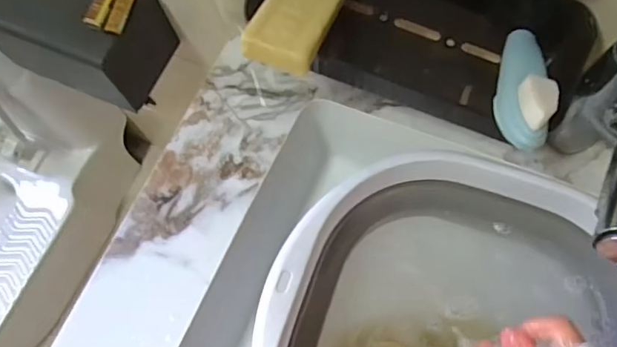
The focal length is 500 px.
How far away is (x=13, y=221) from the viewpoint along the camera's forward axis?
110.3 cm

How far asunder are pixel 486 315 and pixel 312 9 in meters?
0.319

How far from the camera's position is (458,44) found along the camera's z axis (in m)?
0.436

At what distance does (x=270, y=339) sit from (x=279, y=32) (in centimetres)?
23.5

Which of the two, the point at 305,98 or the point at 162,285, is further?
the point at 305,98

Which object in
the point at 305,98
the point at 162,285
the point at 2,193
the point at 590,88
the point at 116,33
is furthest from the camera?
the point at 2,193

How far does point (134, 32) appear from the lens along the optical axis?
66.1 centimetres

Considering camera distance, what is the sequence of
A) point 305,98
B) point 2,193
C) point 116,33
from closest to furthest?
point 305,98 < point 116,33 < point 2,193

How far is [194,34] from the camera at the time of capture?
0.714m

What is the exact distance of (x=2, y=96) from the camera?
2.993ft

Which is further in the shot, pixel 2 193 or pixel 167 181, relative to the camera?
pixel 2 193

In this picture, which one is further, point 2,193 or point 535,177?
point 2,193

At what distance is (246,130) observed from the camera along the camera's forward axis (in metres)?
0.487

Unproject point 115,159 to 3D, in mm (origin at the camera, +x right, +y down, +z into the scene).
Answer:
(-444, -31, 1224)

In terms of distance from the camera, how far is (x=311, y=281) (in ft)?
1.446

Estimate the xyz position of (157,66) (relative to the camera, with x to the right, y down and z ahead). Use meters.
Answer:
(-0.205, -0.147, 0.725)

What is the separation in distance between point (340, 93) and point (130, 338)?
29.4 cm

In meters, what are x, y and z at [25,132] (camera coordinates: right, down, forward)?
(-0.521, -0.074, 0.997)

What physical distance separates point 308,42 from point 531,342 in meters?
0.258

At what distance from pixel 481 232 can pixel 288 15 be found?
0.914ft

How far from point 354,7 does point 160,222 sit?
25.6 centimetres

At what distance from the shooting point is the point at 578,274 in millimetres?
463

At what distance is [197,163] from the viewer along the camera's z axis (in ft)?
1.570
